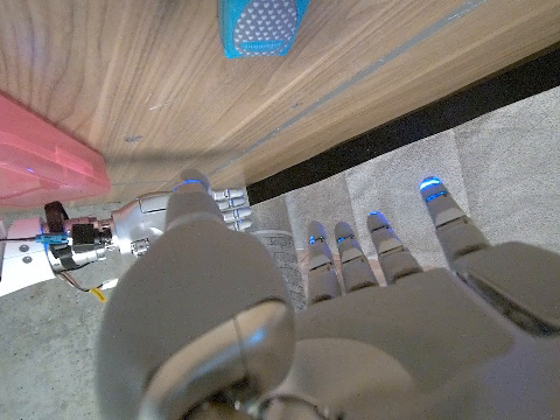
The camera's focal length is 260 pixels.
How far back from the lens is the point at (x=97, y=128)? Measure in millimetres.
329 millimetres
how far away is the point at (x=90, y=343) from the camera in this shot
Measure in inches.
27.9 inches
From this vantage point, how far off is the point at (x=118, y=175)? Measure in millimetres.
536 millimetres
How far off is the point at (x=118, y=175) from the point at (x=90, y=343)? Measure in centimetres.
46.7 centimetres
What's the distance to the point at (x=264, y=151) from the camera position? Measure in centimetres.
57.2 centimetres
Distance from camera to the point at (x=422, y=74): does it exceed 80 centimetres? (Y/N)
N
